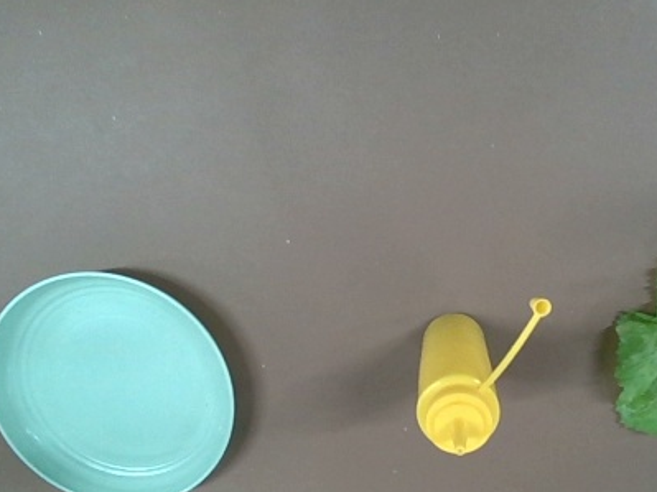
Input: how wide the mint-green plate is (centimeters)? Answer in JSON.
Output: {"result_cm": 19.7}
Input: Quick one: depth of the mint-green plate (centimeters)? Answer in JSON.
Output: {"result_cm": 51.4}
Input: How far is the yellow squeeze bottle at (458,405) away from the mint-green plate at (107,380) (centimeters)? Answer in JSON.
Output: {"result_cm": 31.4}
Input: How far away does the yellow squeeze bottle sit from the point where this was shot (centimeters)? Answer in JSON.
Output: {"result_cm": 35.4}
